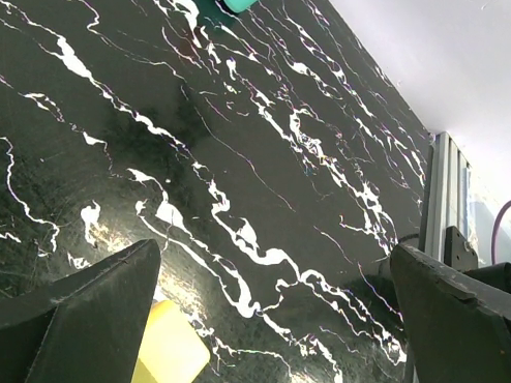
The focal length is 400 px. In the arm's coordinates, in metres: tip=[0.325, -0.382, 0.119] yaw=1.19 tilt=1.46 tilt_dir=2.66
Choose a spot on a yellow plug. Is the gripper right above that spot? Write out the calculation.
Yellow plug: pixel (174, 355)
Spot straight below the gripper: (168, 306)
Offset right in the picture ≈ 0.008 m
Offset up in the picture ≈ -0.022 m
Picture right, in the arm's axes = (cos(yaw), sin(yaw)) = (cos(1.19), sin(1.19)) = (0.372, 0.928)
Picture up, in the arm's axes = (-sin(yaw), cos(yaw)) = (-0.928, 0.372)
Move = offset right × picture right + offset up × picture up = 0.008 × (0.372, 0.928) + (-0.022) × (-0.928, 0.372) = (0.023, -0.001) m
New position = tip + move = (0.325, -0.382) + (0.023, -0.001) = (0.348, -0.383) m
Distance to move = √(0.023² + (-0.001)²) = 0.023 m
Lined up (within 0.02 m)? 0.023 ≥ 0.02, so no
